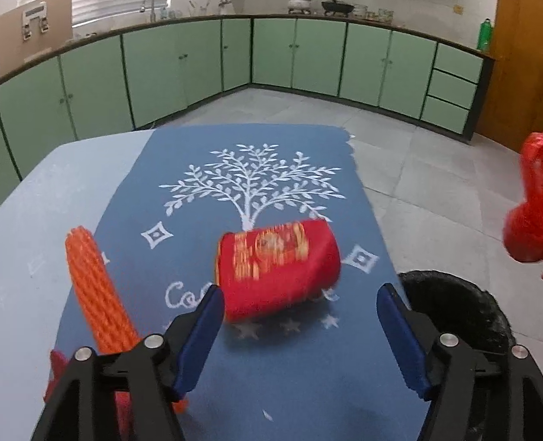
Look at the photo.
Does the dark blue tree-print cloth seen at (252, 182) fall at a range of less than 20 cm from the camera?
No

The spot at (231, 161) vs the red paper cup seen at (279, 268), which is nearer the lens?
The red paper cup seen at (279, 268) is nearer the lens.

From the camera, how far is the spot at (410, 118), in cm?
It's about 178.8 cm away.

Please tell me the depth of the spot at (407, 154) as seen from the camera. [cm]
Roughly 140.4 cm.

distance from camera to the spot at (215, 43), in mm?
It's about 1773 mm away.

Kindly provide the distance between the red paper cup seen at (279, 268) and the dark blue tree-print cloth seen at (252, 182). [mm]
About 161 mm, straight-line.

